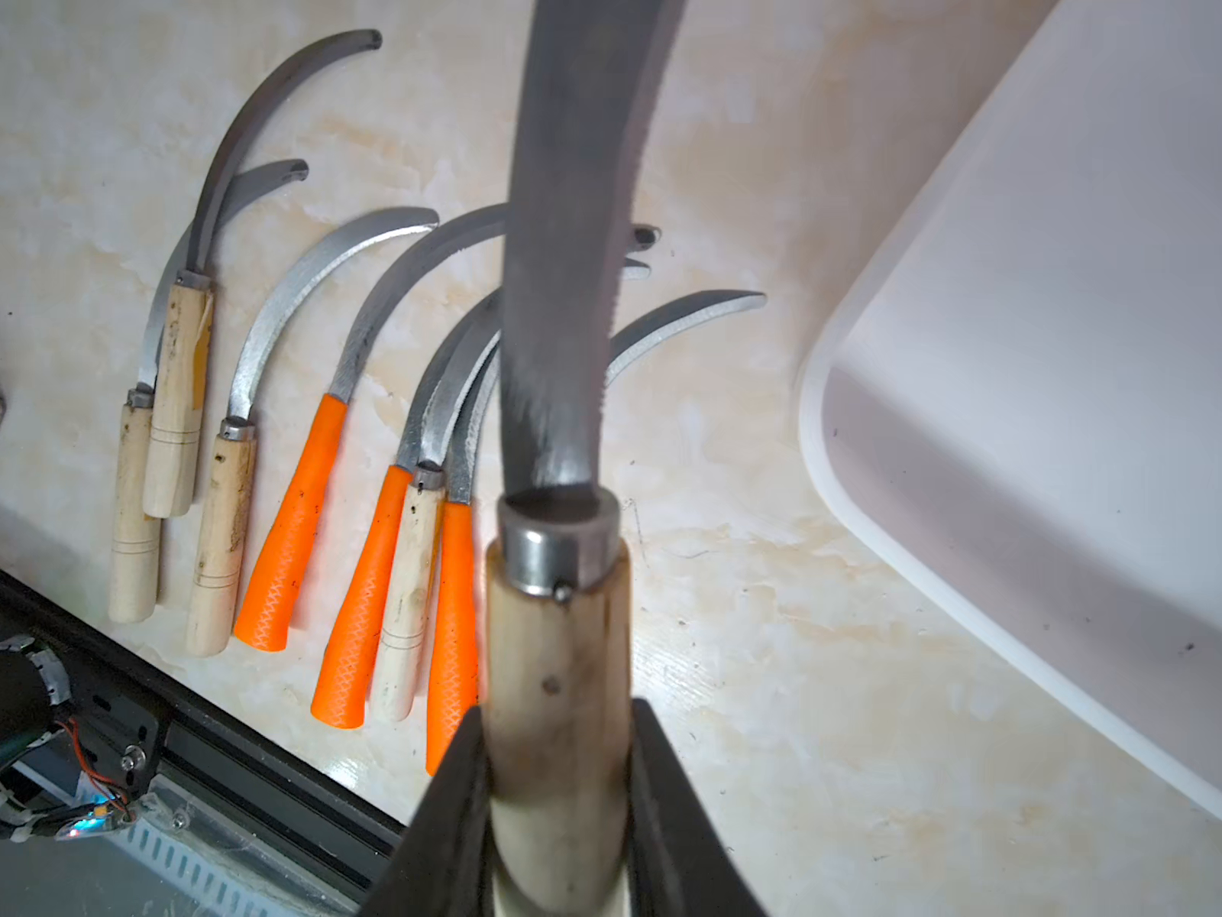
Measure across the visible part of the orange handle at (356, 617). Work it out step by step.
Real size ≈ 13.3 cm
Opposite edges: (334, 726), (383, 484)
Apparent size = √((383 − 334)² + (726 − 484)²) = 247 px
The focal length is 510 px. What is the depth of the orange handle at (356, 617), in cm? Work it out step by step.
Distance from the camera = focal length × real size ÷ apparent size = 510 × 13.3 ÷ 247 = 27.5 cm
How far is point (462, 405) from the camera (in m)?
0.28
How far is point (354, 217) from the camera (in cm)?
28.3
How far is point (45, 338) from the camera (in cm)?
33.2
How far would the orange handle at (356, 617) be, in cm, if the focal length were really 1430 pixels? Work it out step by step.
Distance from the camera = focal length × real size ÷ apparent size = 1430 × 13.3 ÷ 247 = 77.0 cm
